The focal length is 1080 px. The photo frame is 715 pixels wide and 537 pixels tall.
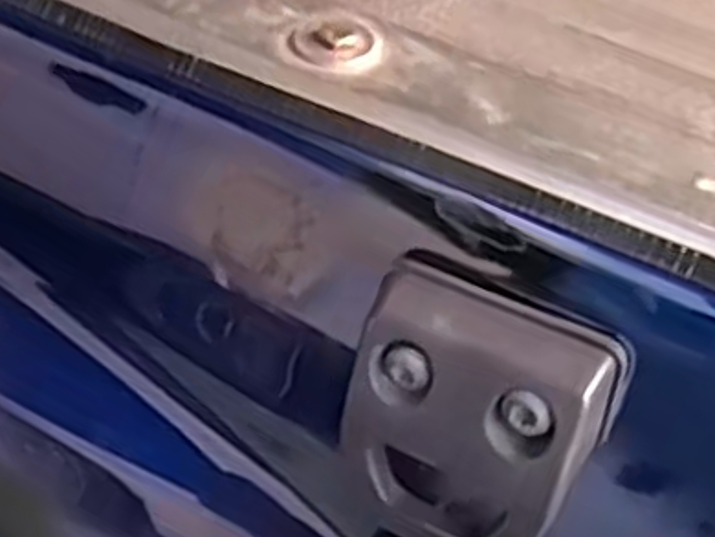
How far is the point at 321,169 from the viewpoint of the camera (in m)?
0.37

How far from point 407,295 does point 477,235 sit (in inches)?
1.16

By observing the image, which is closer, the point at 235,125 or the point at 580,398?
the point at 580,398

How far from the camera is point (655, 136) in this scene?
1.171ft

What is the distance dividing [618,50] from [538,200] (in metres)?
0.93

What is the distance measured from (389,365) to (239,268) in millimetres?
77

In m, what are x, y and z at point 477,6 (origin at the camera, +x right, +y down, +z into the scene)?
(0.133, -0.294, 1.218)

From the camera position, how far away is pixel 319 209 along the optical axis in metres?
0.38

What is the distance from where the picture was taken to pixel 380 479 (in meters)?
0.36

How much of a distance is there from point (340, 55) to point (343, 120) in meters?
0.03

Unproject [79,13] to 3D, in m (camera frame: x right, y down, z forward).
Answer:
(-0.103, -0.094, 0.391)

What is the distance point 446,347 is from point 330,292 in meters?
0.06

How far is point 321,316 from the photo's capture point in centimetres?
38.8

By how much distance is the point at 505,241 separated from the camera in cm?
34.7

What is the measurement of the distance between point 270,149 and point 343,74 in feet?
0.12

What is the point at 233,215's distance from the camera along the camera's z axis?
0.39 m

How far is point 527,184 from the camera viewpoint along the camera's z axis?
33.8 cm

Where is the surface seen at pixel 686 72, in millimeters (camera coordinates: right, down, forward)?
(351, -211, 1190)

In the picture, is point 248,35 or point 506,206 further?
point 248,35

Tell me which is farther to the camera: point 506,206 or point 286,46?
point 286,46

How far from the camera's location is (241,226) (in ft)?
1.29
